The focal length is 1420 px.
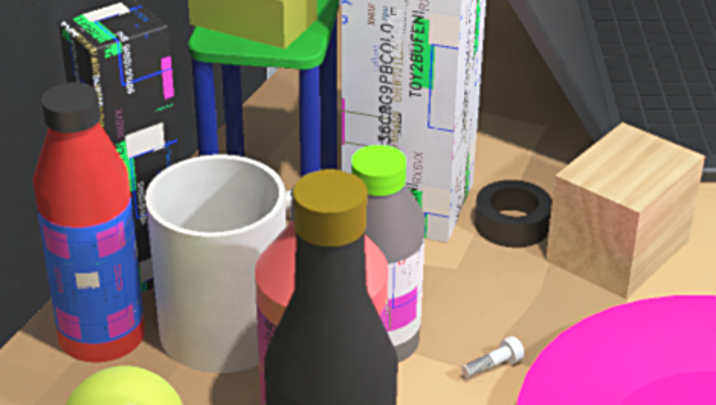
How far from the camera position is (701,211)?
96.1 cm

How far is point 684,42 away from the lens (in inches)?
44.13

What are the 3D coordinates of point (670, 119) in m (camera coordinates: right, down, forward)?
(0.226, -0.059, 1.031)

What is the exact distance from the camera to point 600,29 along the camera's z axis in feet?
3.727

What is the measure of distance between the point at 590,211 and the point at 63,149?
32.1 cm

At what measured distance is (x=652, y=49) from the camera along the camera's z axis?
3.645ft

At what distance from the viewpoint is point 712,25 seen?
3.757 ft

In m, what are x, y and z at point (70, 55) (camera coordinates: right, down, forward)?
(-0.162, -0.083, 0.803)

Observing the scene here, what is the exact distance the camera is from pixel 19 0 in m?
1.261

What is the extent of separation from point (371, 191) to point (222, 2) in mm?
170

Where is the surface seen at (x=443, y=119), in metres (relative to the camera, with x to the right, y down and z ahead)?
(0.053, -0.051, 0.877)

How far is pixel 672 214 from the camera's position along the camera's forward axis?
89.1cm

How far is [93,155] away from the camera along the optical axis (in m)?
0.765

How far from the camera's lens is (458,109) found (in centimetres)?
88.1
